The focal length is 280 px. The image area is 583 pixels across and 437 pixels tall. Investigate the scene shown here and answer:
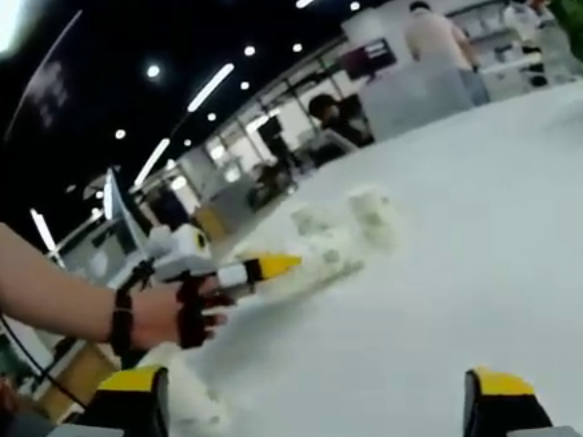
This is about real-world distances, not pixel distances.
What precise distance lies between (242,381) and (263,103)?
6139mm

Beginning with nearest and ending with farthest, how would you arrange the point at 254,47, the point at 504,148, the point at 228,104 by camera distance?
1. the point at 504,148
2. the point at 254,47
3. the point at 228,104

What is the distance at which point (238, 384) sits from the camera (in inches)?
10.73

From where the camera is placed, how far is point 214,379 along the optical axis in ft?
0.99

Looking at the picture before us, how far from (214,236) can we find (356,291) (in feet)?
17.78

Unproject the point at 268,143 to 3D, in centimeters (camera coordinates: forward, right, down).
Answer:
(493.9, -41.3, -135.0)

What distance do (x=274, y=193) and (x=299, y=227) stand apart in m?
5.49

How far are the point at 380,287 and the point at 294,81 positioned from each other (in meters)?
6.19

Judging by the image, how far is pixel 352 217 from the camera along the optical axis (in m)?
0.53

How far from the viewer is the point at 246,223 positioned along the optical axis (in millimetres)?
5565

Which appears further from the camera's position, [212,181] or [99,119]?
[212,181]

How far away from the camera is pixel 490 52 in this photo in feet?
10.49

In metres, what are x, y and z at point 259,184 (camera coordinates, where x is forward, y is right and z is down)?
(5.829, -0.663, -0.709)

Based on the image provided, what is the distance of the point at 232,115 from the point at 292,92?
1.37m

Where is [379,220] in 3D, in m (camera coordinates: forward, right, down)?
(0.344, 0.110, 0.001)

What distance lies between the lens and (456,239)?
0.938 ft

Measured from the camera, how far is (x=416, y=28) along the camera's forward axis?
1850mm

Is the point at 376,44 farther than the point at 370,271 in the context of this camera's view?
Yes

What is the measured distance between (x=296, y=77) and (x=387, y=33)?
7.364 feet

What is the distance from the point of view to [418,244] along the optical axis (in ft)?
1.07

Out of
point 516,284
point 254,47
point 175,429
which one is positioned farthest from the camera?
point 254,47

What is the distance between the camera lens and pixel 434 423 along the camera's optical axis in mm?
127
